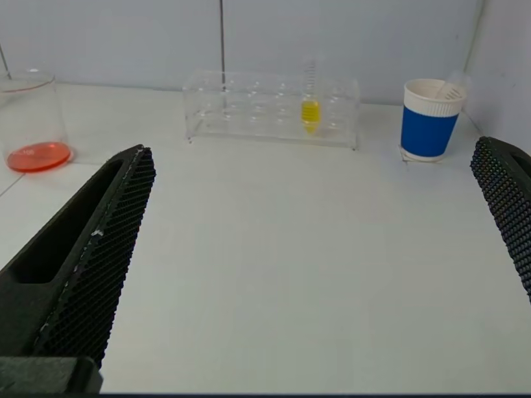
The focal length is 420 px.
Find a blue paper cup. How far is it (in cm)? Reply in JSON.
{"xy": [431, 113], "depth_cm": 51.2}
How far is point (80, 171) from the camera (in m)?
0.506
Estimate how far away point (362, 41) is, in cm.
68.1
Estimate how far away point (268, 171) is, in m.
0.519
